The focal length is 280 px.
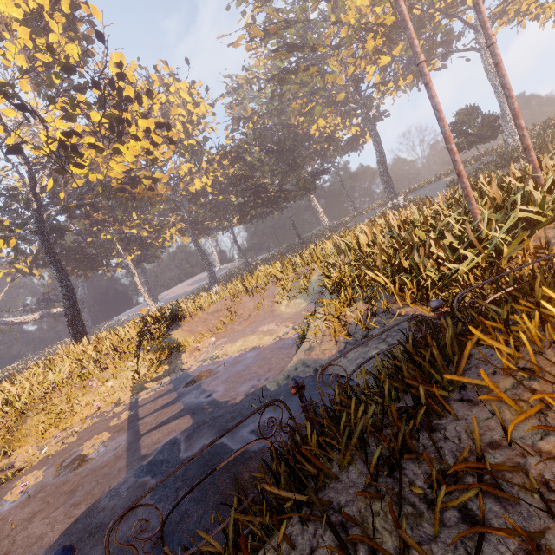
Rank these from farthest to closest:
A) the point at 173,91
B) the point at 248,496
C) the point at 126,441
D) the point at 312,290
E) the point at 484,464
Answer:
1. the point at 173,91
2. the point at 312,290
3. the point at 126,441
4. the point at 248,496
5. the point at 484,464

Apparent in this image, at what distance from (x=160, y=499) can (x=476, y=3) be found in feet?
38.4

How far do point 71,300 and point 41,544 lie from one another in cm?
2148

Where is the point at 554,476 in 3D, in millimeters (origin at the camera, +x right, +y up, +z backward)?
(1334, -958, -1336)

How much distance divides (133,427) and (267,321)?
6502 mm

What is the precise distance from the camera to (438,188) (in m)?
33.3

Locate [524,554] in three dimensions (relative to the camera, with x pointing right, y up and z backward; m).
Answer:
(1.08, -1.21, -1.21)

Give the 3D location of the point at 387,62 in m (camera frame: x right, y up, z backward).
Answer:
(11.54, 22.59, -29.20)

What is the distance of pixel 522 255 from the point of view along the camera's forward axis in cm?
500

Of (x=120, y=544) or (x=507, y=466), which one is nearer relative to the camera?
(x=507, y=466)

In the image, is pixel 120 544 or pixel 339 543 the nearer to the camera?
pixel 339 543

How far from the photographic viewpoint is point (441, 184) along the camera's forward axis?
3494cm

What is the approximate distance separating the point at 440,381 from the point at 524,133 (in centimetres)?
741

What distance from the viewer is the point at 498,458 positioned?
5.13 feet

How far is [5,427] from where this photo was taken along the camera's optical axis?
973 centimetres

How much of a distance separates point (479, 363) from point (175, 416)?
6.70 m

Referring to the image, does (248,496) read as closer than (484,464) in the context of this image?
No

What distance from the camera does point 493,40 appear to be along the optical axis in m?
6.40

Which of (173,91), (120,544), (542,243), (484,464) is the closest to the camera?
(484,464)

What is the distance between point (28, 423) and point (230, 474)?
34.5ft

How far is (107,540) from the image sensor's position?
5.96 ft

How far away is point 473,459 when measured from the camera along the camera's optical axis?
1653 millimetres

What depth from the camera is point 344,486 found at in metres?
1.90
